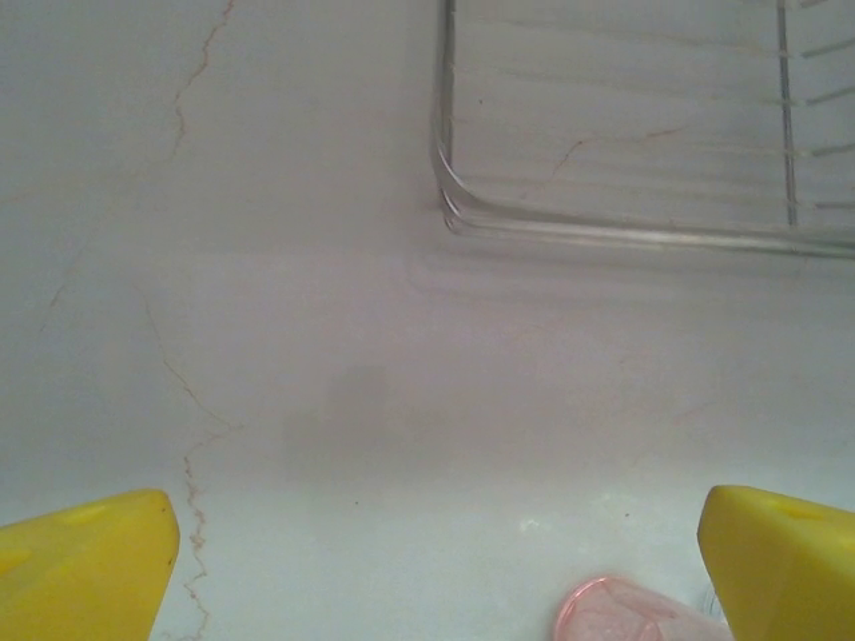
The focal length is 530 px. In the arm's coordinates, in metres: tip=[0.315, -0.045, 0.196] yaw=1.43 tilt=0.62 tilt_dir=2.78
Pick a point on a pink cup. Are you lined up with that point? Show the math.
Pink cup: at (615, 618)
Spot straight below the gripper: (383, 443)
Error right in the picture ~ 0.118 m
Error up in the picture ~ -0.090 m
Picture right, in the arm's axes = (cos(yaw), sin(yaw)) = (cos(1.43), sin(1.43)) = (0.140, 0.990)
Picture up, in the arm's axes = (-sin(yaw), cos(yaw)) = (-0.990, 0.140)
Move = error right * picture right + error up * picture up = 0.118 * (0.140, 0.990) + (-0.090) * (-0.990, 0.140) = (0.106, 0.104) m
New position = tip + move = (0.315, -0.045) + (0.106, 0.104) = (0.421, 0.059) m
Distance to move = sqrt(0.106**2 + 0.104**2) = 0.148 m
Lined up (within 0.02 m)? 0.148 >= 0.02, so no
